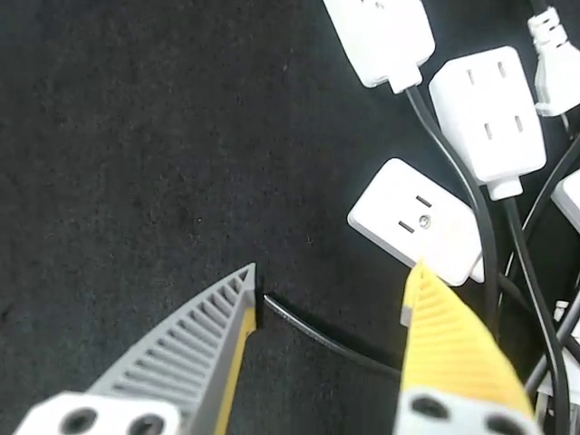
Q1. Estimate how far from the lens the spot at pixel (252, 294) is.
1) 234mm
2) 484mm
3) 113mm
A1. 3)

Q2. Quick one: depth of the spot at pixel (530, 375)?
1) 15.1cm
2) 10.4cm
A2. 1)

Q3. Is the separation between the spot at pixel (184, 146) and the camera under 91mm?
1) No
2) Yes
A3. 1)

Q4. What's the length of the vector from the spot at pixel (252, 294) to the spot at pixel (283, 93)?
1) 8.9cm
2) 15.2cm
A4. 1)

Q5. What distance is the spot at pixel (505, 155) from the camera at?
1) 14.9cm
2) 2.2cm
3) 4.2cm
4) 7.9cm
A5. 1)

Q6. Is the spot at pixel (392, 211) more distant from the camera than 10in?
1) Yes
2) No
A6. 2)

